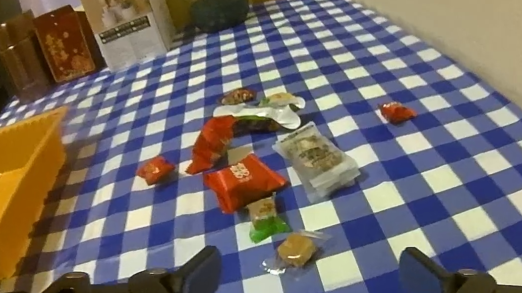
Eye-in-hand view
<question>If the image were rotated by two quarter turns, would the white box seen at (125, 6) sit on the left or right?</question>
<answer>Right</answer>
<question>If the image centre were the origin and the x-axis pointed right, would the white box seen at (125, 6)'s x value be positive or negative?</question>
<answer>Negative</answer>
